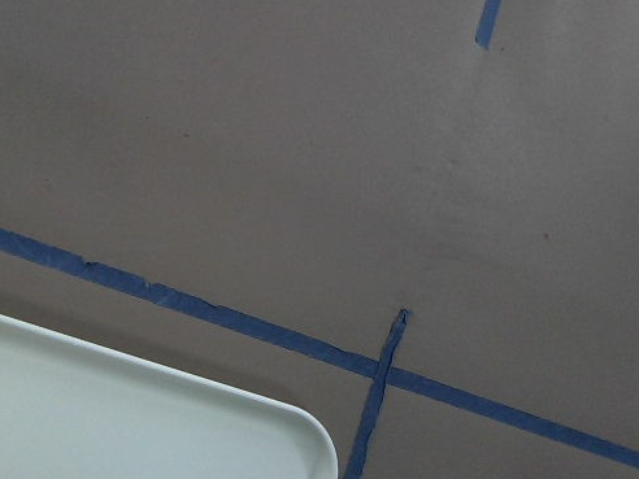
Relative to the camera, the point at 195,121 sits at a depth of 31.0 centimeters.
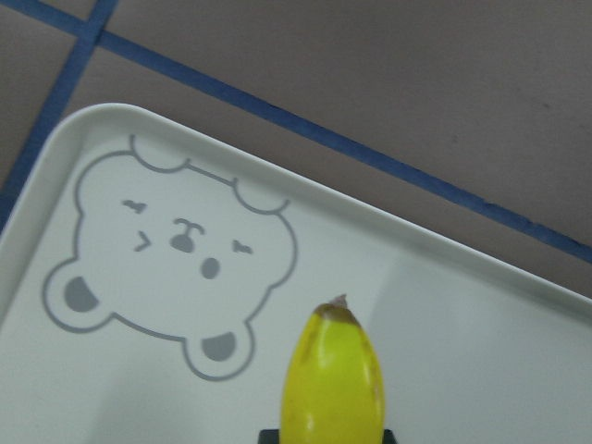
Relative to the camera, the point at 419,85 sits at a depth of 26.8 centimeters.
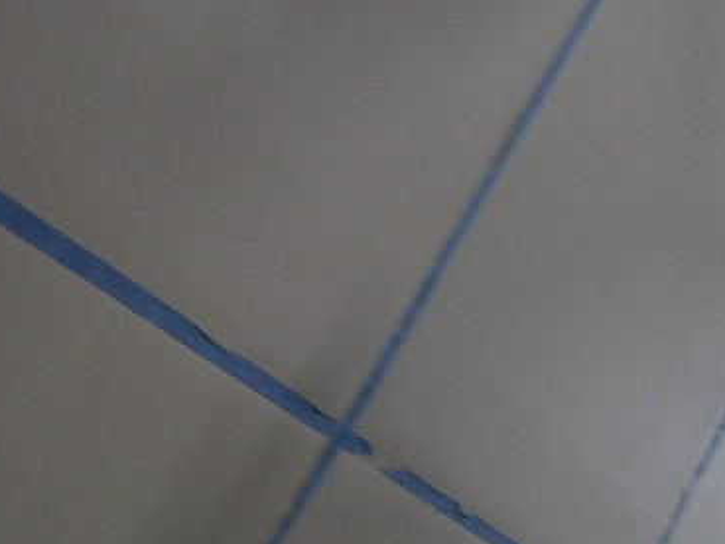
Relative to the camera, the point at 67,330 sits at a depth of 33.6 centimeters.
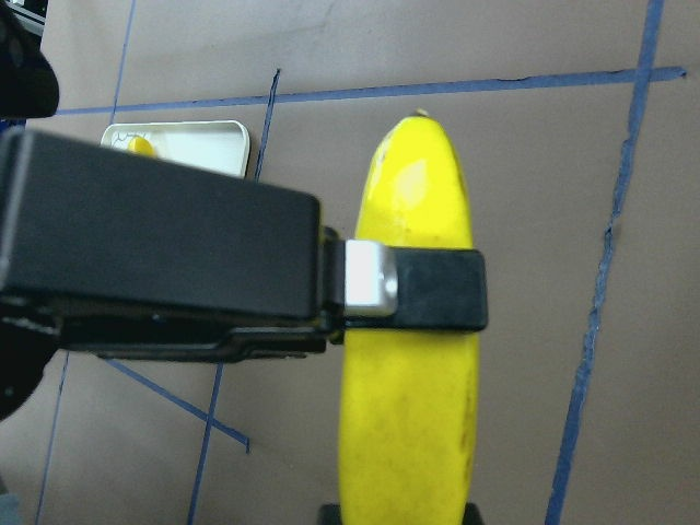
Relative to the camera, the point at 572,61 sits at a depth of 39.6 centimeters.
